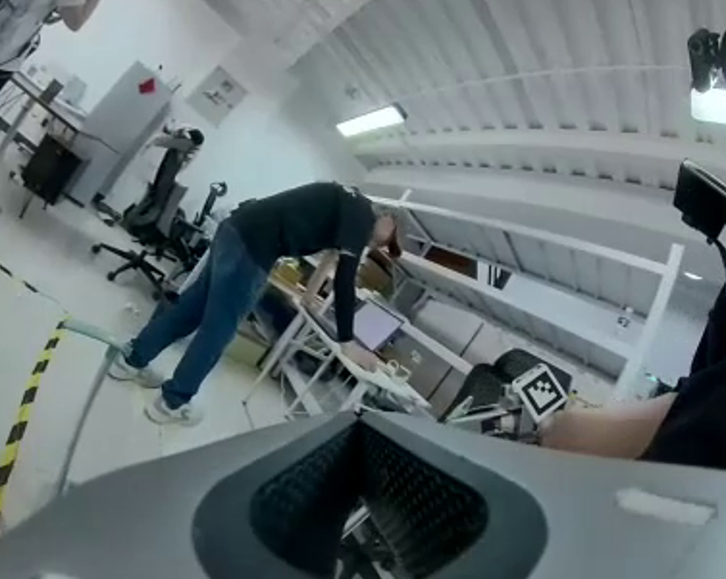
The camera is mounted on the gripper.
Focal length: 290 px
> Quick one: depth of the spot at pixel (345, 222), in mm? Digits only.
1177
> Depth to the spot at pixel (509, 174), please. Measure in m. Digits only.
2.633
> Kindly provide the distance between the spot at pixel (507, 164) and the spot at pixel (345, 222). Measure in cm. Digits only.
235.6
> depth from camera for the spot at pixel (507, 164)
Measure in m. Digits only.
2.647
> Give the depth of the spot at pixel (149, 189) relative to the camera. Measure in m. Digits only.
1.853
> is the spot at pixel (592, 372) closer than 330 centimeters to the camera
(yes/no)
Yes.
